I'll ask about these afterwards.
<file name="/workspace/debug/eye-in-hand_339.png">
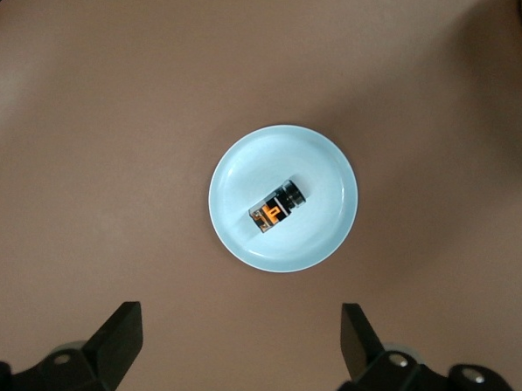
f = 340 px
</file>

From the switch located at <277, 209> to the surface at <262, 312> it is 6 in.
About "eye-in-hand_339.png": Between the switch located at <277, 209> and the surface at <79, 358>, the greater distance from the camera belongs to the switch located at <277, 209>.
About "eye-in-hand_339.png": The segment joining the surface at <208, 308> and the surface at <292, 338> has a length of 5 in.
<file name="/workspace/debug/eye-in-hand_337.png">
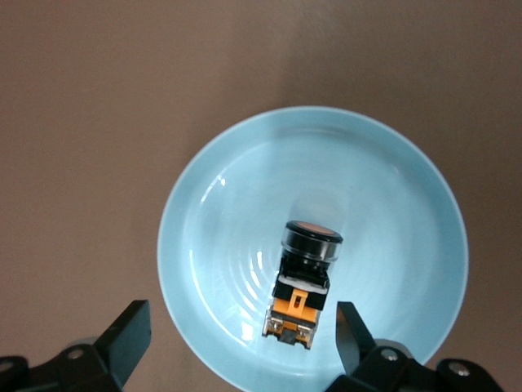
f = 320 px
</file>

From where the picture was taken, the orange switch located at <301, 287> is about 7 in away.
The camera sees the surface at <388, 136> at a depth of 7 in.
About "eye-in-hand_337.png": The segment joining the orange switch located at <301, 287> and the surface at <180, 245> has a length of 3 in.
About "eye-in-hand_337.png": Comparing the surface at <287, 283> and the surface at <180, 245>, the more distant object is the surface at <180, 245>.
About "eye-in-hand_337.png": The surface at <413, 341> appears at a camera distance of 8 in.
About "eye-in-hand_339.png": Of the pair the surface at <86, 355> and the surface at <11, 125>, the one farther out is the surface at <11, 125>.
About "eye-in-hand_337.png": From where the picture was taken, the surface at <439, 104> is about 8 in away.
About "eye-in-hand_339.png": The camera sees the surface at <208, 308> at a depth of 18 in.
